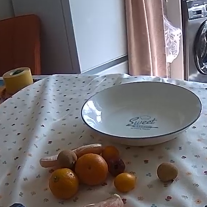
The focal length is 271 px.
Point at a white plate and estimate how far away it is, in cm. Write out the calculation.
Location: (98, 116)
Endpoints: (81, 118), (202, 108)
Size in pixels = √((202 - 81)² + (118 - 108)²) = 121 px
Actual size ≈ 20.2 cm
Depth = focal length · actual size / size in pixels = 271 · 20.2 / 121 = 45.2 cm
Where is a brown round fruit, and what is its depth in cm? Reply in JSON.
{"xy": [67, 158], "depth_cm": 35.3}
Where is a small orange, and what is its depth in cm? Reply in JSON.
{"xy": [125, 182], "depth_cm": 34.0}
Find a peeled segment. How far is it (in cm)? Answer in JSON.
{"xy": [85, 152], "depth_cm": 37.7}
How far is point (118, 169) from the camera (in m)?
0.365
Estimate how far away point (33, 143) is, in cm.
44.1
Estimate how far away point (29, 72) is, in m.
0.696
